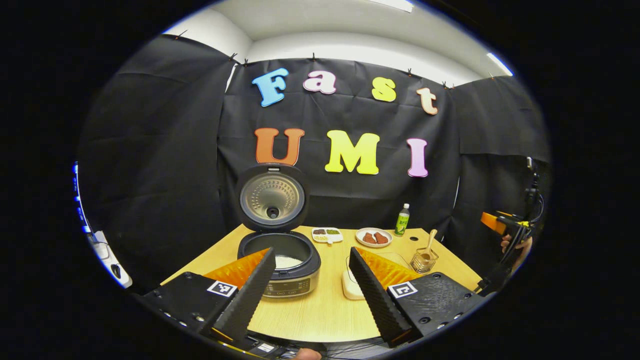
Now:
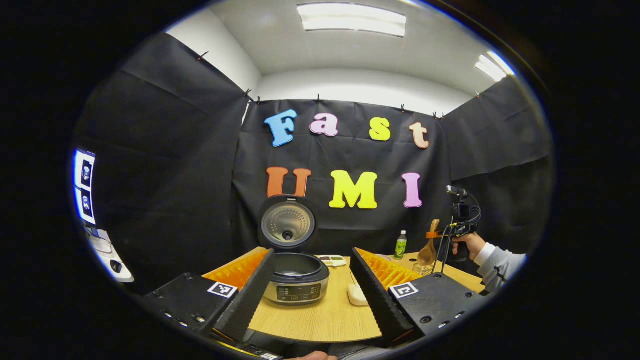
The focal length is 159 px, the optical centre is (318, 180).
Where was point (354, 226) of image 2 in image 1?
[352, 194]
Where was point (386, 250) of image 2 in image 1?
[387, 223]
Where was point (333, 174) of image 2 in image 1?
[329, 134]
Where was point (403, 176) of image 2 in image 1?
[408, 141]
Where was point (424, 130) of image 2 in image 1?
[432, 96]
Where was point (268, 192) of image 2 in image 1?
[256, 156]
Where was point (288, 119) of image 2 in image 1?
[278, 77]
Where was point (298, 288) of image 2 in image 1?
[283, 282]
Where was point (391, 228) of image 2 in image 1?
[393, 198]
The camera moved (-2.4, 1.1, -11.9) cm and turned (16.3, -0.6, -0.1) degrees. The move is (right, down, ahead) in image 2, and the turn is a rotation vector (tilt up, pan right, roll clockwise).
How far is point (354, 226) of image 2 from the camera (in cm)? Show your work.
Same point in image 1: (352, 194)
Lens distortion: too large to triangulate
Depth ≈ 103.8 cm
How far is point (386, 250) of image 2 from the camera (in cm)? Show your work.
Same point in image 1: (387, 223)
Lens distortion: too large to triangulate
Depth ≈ 98.9 cm
